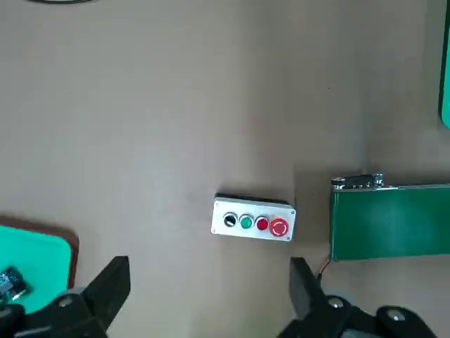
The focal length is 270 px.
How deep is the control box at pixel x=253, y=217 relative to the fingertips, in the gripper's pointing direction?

0.396 m

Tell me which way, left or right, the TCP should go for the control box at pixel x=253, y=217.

right

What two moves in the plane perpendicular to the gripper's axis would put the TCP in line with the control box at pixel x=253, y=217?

right 0.057 m, then down 0.092 m

